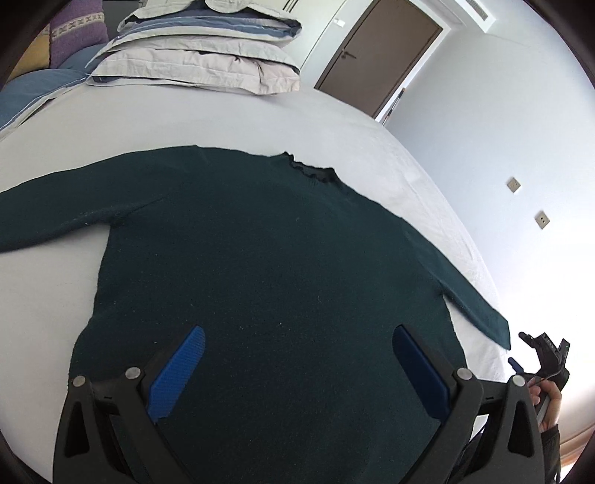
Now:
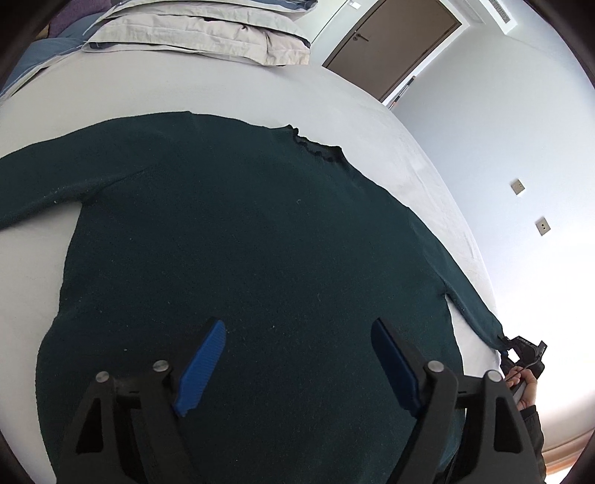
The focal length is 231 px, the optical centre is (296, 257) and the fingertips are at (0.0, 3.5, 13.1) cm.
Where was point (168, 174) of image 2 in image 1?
[184, 200]
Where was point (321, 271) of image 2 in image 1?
[320, 277]
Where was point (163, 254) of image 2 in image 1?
[185, 266]
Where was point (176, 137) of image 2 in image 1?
[187, 169]
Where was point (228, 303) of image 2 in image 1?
[241, 305]
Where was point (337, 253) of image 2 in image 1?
[334, 261]
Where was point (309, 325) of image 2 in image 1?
[311, 322]
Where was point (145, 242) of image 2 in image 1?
[169, 257]
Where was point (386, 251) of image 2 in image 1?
[380, 257]
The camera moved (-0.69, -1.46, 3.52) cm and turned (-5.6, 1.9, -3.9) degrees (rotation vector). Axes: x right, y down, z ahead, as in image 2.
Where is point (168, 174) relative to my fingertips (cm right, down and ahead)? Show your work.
Same point in image 1: (184, 200)
Lens distortion: too large to triangulate
Depth ≈ 17.5 cm
Right of the camera ≈ -11.6 cm
Down from the camera ≈ -7.5 cm
From the fingertips = (right, down, depth) − fingertips = (-11.6, -7.5, 17.5) − (0.0, 3.5, 13.1) = (-11.6, -11.0, 4.4) cm
Between the fingers? no
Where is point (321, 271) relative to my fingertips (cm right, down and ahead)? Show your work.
Same point in image 1: (320, 277)
Lens distortion: small
Without the rotation = (320, 277) rotated by (5.6, -1.9, 3.9) degrees = (312, 256)
Parallax in y = 256 − 271 = -15 px
Pixels from centre = 256 − 257 = -1 px
Depth = (focal length × move down − pixels from centre × move ahead) / parallax = (231 × (-1.46) − (-1) × 3.52) / (-15) = (-337.26 − (-3.52)) / (-15) = -333.74 / (-15) = 22.2 cm
Right of the camera = (x − centre x) × depth / focal length = (321 − 296) × 22.2 / 231 = 2.4 cm
Down from the camera = (y − centre y) × depth / focal length = (271 − 257) × 22.2 / 231 = 1.3 cm
From the fingertips = (right, down, depth) − fingertips = (2.4, 1.3, 22.2) − (0.0, 3.5, 13.1) = (2.4, -2.2, 9.1) cm
Between the fingers? no
